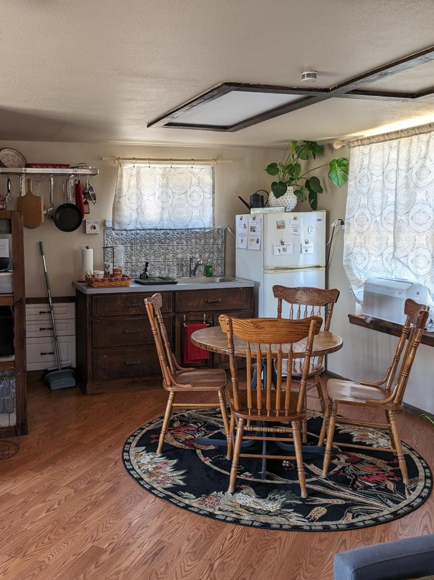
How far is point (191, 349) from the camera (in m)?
4.781
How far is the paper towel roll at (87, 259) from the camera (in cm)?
497.7
